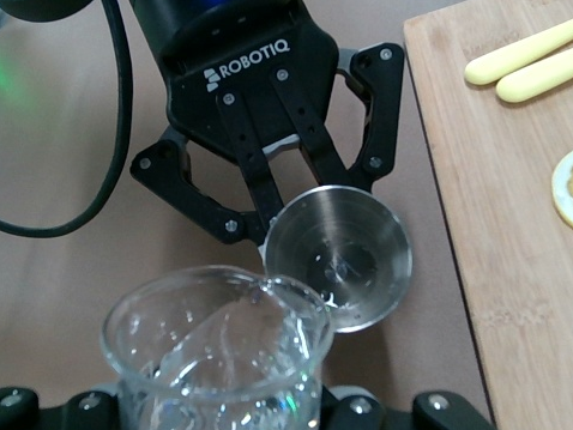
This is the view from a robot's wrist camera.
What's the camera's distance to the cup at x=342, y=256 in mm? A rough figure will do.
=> 183 mm.
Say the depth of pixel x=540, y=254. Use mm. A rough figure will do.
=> 237 mm.
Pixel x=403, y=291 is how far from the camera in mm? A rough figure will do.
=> 177 mm.
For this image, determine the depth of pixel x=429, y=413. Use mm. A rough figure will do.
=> 103 mm.
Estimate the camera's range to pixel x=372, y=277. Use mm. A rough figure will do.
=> 181 mm.
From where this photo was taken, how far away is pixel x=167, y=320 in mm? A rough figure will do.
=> 147 mm.
